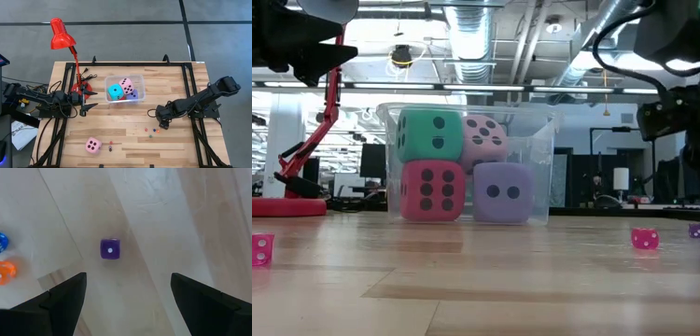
Determine the left-right offset of the small purple die at x=109, y=248 from the fingertips. A rough figure will do. 14 millimetres left
From the gripper's perspective, how far above or below its aim is the small purple die at x=109, y=248? A rough figure will do. 22 millimetres up
